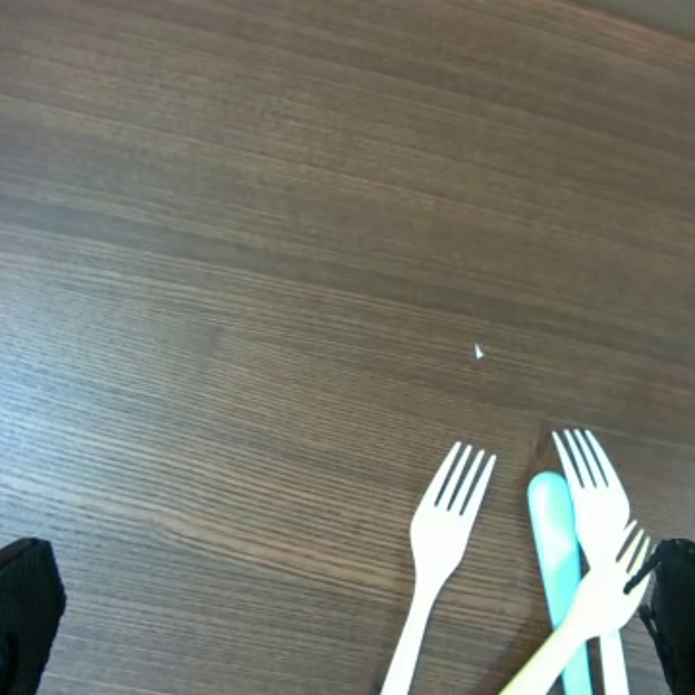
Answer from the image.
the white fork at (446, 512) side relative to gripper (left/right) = right
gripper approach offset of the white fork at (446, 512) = 0.16 metres
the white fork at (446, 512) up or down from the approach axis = down
